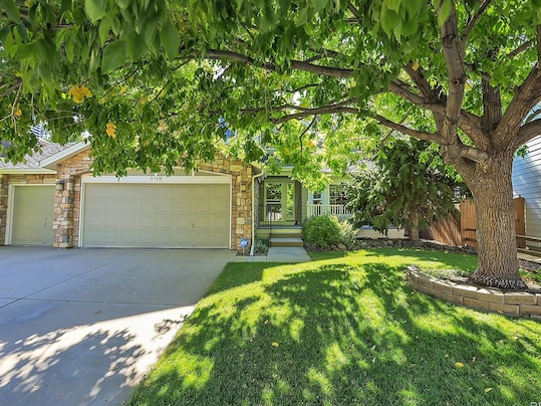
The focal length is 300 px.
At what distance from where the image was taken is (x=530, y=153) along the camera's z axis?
955cm

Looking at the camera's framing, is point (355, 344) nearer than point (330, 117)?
Yes

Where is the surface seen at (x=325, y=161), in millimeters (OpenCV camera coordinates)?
(1487, -1124, 7955)

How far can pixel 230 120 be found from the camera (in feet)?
14.6

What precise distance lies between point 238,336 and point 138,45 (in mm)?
3181

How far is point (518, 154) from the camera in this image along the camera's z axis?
668 cm

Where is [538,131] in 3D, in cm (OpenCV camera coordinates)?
(383, -103, 419)

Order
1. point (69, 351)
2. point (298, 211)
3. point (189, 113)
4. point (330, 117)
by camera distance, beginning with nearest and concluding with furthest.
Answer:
point (69, 351), point (189, 113), point (330, 117), point (298, 211)

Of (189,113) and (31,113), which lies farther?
(189,113)

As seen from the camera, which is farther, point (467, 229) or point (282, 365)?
point (467, 229)

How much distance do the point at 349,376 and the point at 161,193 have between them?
10.2 metres

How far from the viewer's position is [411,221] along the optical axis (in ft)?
34.4

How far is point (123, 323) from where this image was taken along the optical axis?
418 cm

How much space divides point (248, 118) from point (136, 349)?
11.0 ft

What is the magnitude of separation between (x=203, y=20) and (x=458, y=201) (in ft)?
36.2

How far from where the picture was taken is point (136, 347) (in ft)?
11.4

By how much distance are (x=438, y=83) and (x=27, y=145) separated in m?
6.31

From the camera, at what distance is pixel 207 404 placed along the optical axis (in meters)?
2.37

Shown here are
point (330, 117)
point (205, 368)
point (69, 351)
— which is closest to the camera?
point (205, 368)

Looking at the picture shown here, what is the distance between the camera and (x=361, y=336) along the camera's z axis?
3.38m

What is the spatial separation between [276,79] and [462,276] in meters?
4.50

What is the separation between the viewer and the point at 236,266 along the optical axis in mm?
7739

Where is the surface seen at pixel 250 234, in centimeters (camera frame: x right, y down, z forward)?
(-69, 108, 1027)
